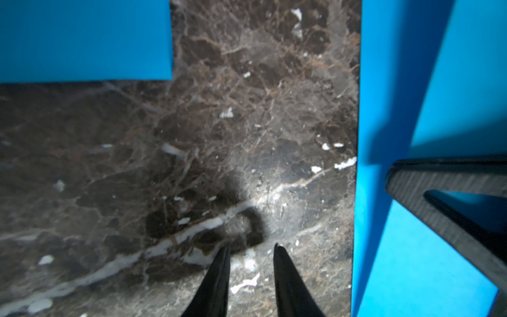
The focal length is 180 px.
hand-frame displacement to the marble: Left 44 millimetres, up 46 millimetres and forward 4 millimetres.
